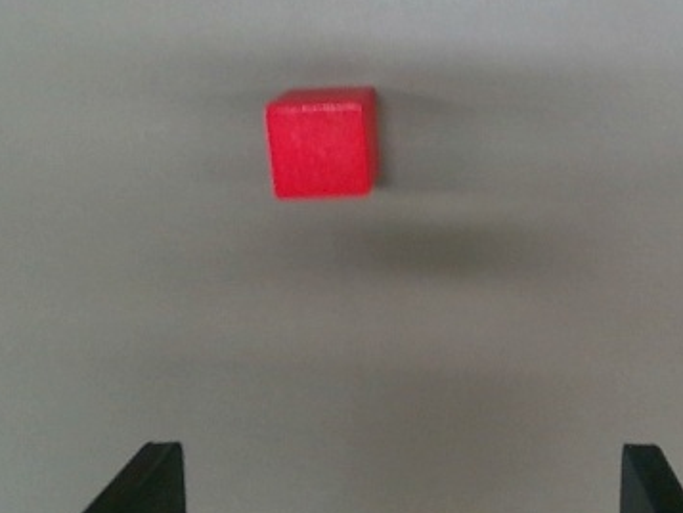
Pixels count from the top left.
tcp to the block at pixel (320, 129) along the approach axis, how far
around 20.3 cm
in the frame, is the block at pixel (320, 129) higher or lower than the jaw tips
higher
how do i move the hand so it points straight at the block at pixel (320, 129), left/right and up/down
left by 5.4 cm / up by 7.0 cm
